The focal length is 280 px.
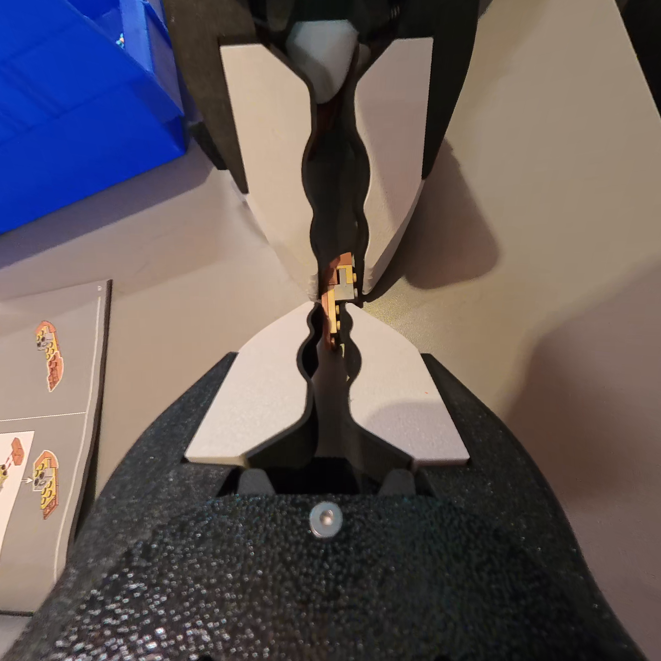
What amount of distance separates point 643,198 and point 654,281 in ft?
0.136

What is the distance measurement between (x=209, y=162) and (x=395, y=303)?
0.163 meters

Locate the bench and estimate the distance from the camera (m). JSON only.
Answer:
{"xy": [536, 250], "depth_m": 0.137}

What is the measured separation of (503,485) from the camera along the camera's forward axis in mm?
58

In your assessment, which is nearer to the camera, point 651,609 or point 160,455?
point 160,455

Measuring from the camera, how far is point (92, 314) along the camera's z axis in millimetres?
183

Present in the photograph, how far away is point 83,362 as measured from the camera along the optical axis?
0.581 feet

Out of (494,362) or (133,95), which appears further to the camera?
(133,95)

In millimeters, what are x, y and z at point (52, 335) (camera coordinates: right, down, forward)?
(-188, 4, 187)

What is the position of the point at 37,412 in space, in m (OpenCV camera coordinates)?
(-0.186, 0.052, 0.176)

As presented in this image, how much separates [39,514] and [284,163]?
0.737 ft

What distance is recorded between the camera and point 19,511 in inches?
6.20

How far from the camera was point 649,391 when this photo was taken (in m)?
0.116

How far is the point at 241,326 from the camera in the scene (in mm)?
162

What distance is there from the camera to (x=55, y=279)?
20.0 cm

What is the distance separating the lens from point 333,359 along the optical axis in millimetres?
147

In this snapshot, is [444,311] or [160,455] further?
[444,311]

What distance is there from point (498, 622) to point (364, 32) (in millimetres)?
151
